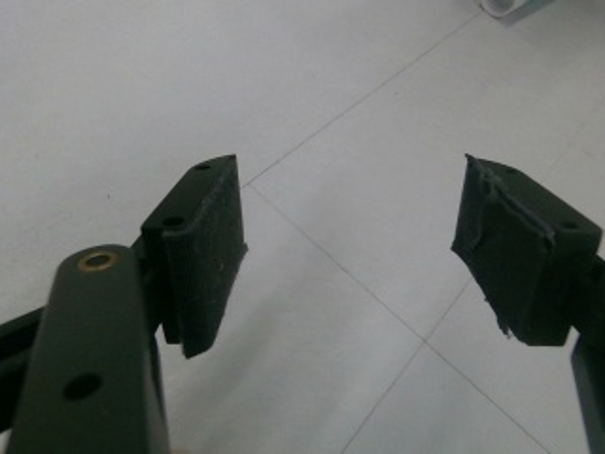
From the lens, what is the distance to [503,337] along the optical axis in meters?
0.15

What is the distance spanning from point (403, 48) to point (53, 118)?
177 millimetres

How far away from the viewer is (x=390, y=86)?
8.30 inches

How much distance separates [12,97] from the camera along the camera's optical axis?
0.18 metres

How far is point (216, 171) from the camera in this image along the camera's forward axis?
10.2cm

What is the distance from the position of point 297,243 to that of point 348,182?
3.8 cm

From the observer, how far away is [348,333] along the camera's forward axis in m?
0.14

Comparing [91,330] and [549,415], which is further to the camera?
[549,415]

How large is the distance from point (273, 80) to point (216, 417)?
0.15 metres

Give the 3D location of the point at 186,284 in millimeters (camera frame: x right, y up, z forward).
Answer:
(-23, -11, 82)

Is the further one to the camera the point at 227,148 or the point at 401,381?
the point at 227,148

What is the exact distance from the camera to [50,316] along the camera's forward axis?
0.07 meters

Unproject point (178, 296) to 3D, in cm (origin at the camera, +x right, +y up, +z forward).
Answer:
(-2.5, -1.4, 8.3)

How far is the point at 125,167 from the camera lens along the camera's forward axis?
6.60 inches

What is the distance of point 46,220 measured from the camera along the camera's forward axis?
15.2 centimetres

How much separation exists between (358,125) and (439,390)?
0.395 feet

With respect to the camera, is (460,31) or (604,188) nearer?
(604,188)

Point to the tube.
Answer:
(509,6)
